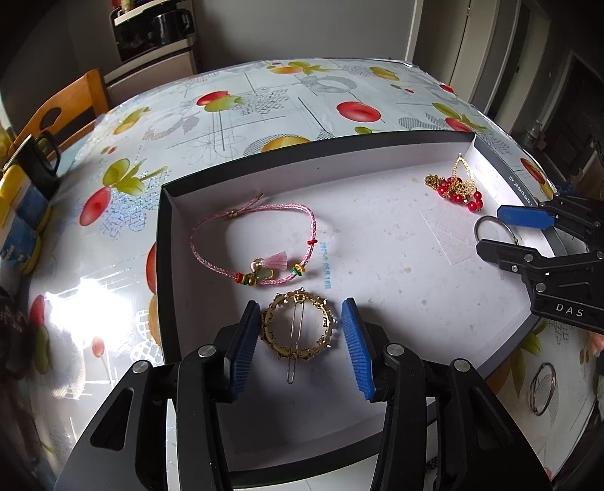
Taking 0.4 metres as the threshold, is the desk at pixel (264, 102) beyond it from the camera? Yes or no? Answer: no
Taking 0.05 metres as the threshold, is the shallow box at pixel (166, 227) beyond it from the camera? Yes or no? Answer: yes
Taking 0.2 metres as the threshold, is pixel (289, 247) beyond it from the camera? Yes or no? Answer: no
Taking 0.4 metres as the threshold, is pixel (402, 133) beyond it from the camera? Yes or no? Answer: no
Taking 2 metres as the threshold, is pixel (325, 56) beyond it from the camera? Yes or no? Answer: no
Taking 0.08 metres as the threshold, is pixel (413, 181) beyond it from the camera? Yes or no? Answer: yes
